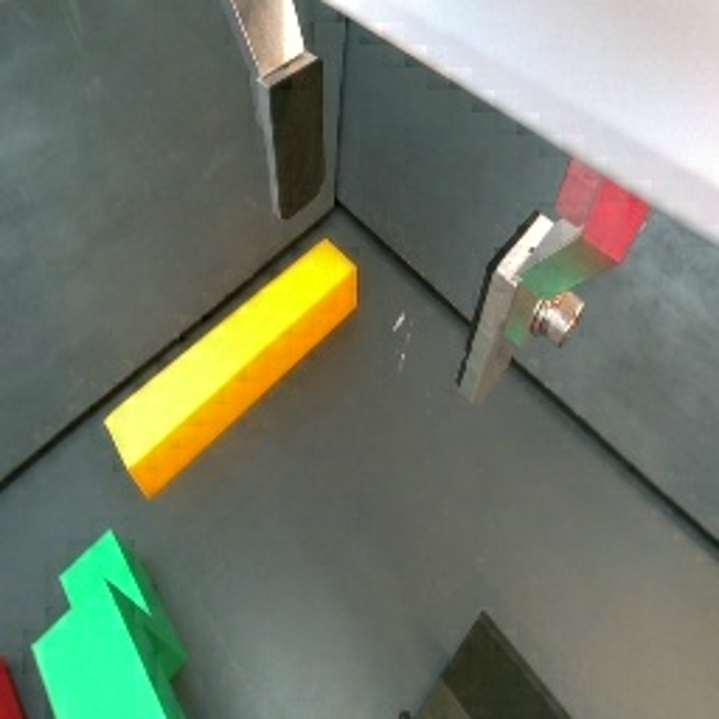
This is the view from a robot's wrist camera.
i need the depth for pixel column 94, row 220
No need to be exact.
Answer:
about 32 cm
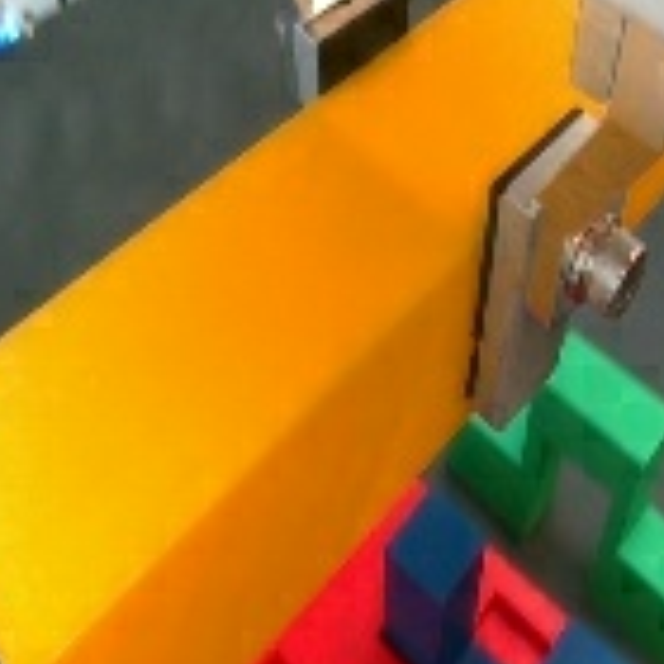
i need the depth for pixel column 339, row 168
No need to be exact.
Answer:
about 14 cm
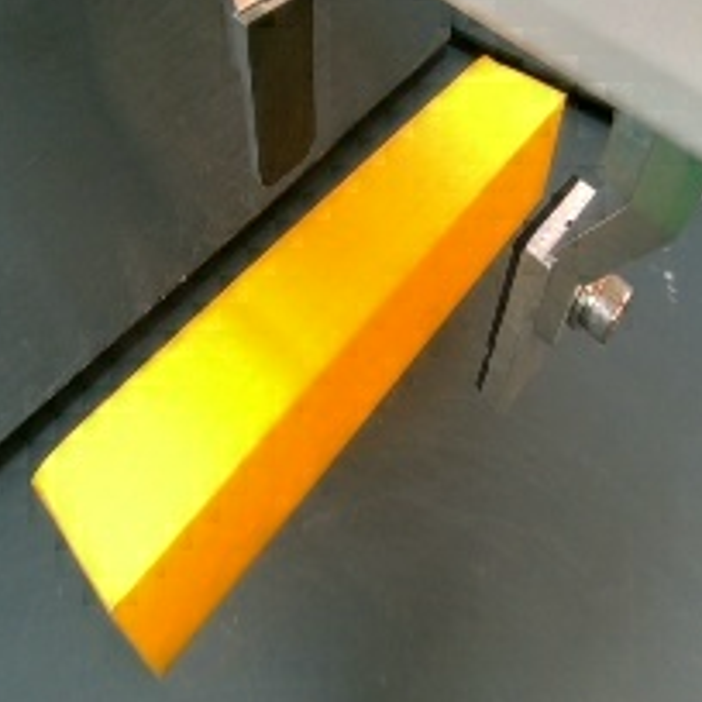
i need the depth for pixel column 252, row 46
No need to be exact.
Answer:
about 13 cm
